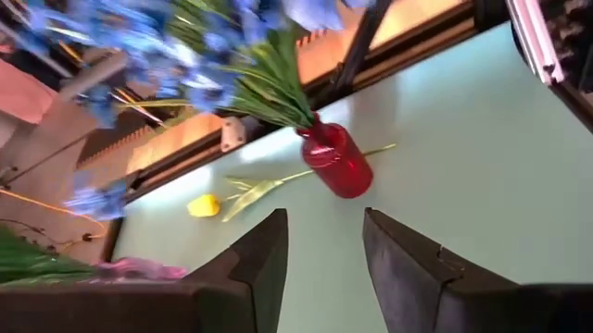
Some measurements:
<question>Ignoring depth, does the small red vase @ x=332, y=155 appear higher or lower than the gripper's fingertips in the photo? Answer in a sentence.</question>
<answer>The small red vase @ x=332, y=155 is higher in the photo.</answer>
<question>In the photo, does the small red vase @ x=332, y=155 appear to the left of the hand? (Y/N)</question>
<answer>N</answer>
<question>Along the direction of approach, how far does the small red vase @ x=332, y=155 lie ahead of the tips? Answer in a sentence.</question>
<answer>The fingertips would draw even with the small red vase @ x=332, y=155 after a forward move of 20.5 centimetres.</answer>
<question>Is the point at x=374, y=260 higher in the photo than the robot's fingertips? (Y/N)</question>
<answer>N.</answer>
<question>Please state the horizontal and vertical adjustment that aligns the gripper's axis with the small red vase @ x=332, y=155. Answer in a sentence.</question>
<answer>The in-plane displacement from the gripper axis to the small red vase @ x=332, y=155 amounts to 2.4 centimetres to the right and 3.9 centimetres down.</answer>
